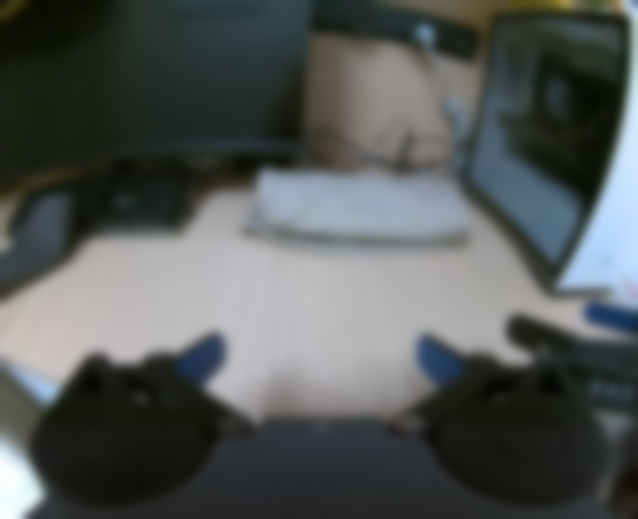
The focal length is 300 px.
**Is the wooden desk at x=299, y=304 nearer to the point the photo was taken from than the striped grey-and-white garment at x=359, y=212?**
yes

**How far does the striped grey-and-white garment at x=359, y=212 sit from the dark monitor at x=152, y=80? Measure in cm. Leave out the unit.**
36.5

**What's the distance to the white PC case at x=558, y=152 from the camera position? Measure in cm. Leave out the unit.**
29.8

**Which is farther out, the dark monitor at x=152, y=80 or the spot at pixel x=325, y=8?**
spot at pixel x=325, y=8

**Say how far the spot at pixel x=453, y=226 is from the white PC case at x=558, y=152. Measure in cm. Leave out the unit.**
20.7

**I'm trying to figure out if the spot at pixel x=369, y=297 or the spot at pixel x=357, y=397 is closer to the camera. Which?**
spot at pixel x=357, y=397

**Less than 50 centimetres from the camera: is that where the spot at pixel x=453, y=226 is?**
yes

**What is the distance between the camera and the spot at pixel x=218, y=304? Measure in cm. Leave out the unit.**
28.9

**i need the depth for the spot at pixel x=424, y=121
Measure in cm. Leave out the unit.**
57.3

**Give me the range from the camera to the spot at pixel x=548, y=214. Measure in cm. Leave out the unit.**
33.2

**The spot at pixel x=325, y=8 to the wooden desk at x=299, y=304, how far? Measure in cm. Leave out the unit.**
53.4

